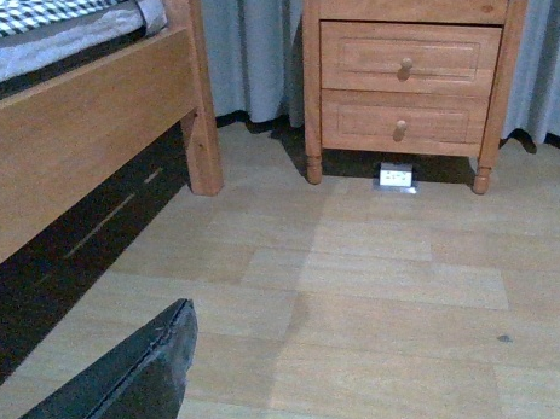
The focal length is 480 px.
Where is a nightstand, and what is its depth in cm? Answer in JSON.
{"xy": [411, 46], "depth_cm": 99.6}
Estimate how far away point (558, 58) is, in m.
1.209
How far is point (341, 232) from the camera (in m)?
1.048
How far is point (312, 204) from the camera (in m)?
1.147
